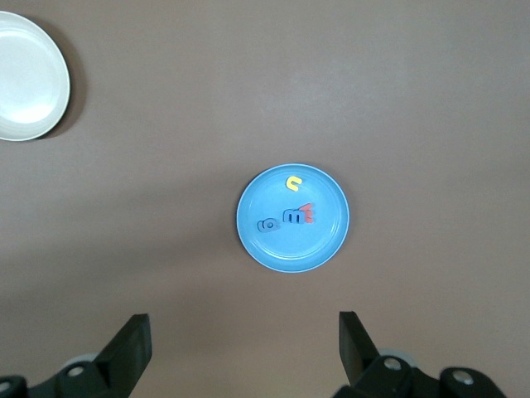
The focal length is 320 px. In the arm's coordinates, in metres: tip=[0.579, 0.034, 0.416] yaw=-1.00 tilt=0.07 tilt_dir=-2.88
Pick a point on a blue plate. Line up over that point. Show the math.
Blue plate: pixel (293, 211)
Going straight down, the gripper lands at: (263, 191)
Gap right in the picture ≈ 0.054 m
Gap up in the picture ≈ -0.038 m
Picture right, in the arm's axes = (cos(yaw), sin(yaw)) = (cos(-1.00), sin(-1.00)) = (0.540, -0.841)
Picture up, in the arm's axes = (-sin(yaw), cos(yaw)) = (0.841, 0.540)
Move = gap right · picture right + gap up · picture up = 0.054 · (0.540, -0.841) + (-0.038) · (0.841, 0.540) = (-0.003, -0.066) m
Goal = tip + move = (0.579, 0.034) + (-0.003, -0.066) = (0.576, -0.032) m
Distance to move = √((-0.003)² + (-0.066)²) = 0.066 m
Lined up to begin with (within 0.02 m)? 0.066 ≥ 0.02, so no
